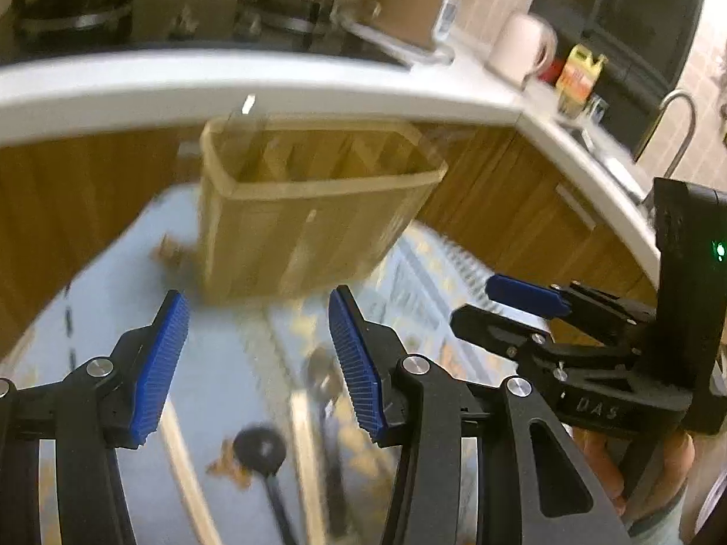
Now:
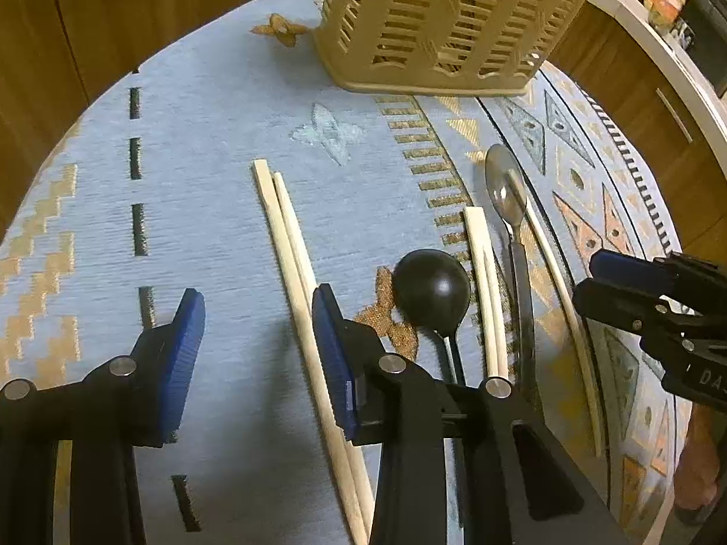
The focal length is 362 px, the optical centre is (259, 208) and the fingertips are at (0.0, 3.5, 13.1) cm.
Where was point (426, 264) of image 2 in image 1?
[254, 435]
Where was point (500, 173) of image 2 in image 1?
[325, 364]
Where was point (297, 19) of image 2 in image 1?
[183, 241]
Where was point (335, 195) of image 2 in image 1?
[199, 391]
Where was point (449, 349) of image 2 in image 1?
[273, 481]
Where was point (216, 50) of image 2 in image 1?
[122, 278]
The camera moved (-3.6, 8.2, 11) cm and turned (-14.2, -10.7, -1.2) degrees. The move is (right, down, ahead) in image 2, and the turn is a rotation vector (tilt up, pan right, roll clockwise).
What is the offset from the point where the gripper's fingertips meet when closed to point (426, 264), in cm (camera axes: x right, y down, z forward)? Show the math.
Match in image 1: (254, 435)
Lens distortion: too large to triangulate
Depth ≈ 15.2 cm
Right of the camera ≈ 7.6 cm
Down from the camera ≈ 2.6 cm
Offset = (right, down, depth) − fingertips = (7.6, 2.6, 15.2) − (0.0, 3.5, 13.1) = (7.6, -0.9, 2.1) cm
Between the fingers? no
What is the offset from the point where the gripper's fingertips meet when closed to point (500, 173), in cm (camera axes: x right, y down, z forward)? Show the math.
Match in image 1: (325, 364)
Lens distortion: too large to triangulate
Depth ≈ 18.0 cm
Right of the camera ≈ 14.3 cm
Down from the camera ≈ -2.1 cm
Offset = (right, down, depth) − fingertips = (14.3, -2.1, 18.0) − (0.0, 3.5, 13.1) = (14.3, -5.6, 4.9) cm
Between the fingers? no
